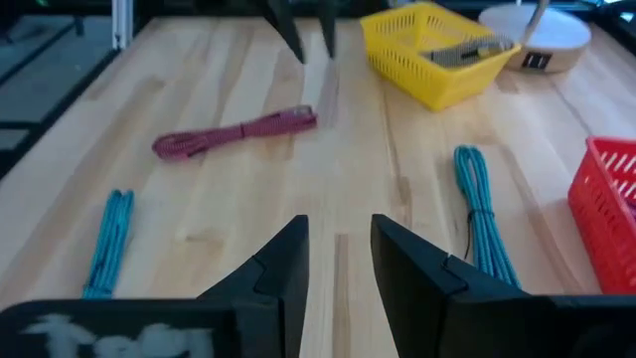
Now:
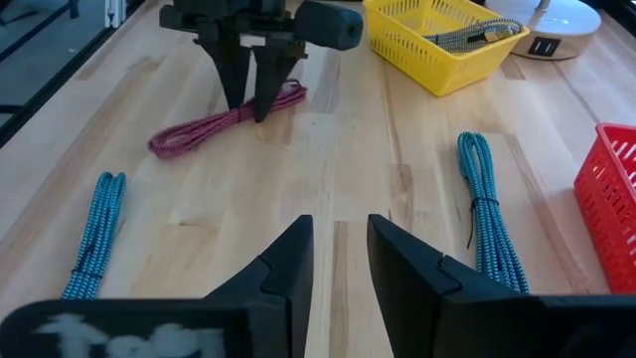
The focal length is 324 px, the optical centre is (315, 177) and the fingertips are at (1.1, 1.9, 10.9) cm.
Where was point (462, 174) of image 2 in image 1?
[459, 187]
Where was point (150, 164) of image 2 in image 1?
[157, 179]
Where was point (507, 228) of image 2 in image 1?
[503, 240]
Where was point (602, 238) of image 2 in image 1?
[595, 247]
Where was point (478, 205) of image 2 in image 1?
[474, 217]
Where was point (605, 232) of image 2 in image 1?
[598, 241]
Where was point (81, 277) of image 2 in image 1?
[92, 293]
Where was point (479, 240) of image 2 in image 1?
[476, 252]
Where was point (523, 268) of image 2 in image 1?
[518, 278]
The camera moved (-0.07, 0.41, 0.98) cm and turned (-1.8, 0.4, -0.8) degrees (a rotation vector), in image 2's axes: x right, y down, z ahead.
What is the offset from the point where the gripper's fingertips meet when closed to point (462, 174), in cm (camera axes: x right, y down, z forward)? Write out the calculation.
Match in image 1: (459, 187)
Lens distortion: small
Without the rotation = (459, 187) rotated by (1.8, -0.4, 0.8) degrees = (456, 179)
Disparity in x = 456 - 462 = -6 px, too small to triangulate
Depth by eye ≈ 28.3 cm
Right of the camera = (x - centre x) · depth / focal length = (462 - 315) · 28.3 / 324 = 12.8 cm
Down from the camera = (y - centre y) · depth / focal length = (174 - 177) · 28.3 / 324 = -0.3 cm
From the fingertips = (right, down, depth) - fingertips = (12.8, -0.3, 28.3) - (1.1, 1.9, 10.9) = (11.7, -2.2, 17.4) cm
If I closed now, would that point be between the fingertips? no
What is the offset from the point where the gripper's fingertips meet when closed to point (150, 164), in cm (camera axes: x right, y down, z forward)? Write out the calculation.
Match in image 1: (157, 179)
Lens distortion: small
Without the rotation = (157, 179) rotated by (1.8, -0.4, 0.8) degrees = (154, 167)
Disparity in x = 154 - 150 = 4 px, too small to triangulate
Depth by eye ≈ 29.1 cm
Right of the camera = (x - centre x) · depth / focal length = (150 - 315) · 29.1 / 324 = -14.8 cm
Down from the camera = (y - centre y) · depth / focal length = (164 - 177) · 29.1 / 324 = -1.2 cm
From the fingertips = (right, down, depth) - fingertips = (-14.8, -1.2, 29.1) - (1.1, 1.9, 10.9) = (-15.9, -3.1, 18.2) cm
If I closed now, would that point be between the fingertips? no
